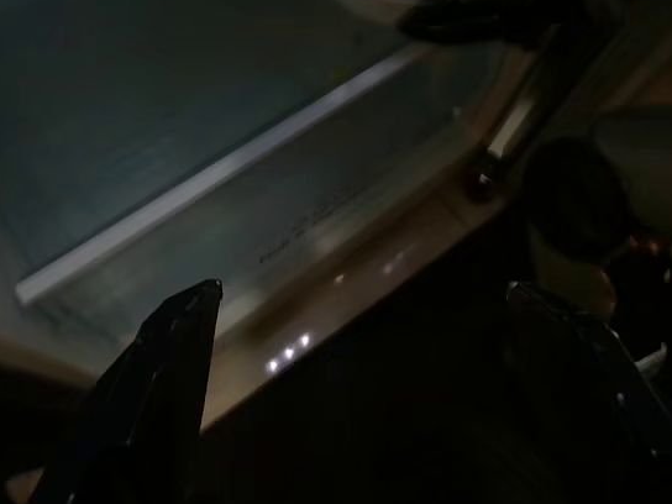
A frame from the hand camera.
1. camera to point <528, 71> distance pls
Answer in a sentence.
It's 47.3 cm away.
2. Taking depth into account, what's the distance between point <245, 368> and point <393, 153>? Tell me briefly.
Just about 26.8 cm.
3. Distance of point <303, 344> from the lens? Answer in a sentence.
I'd estimate 54.4 cm.
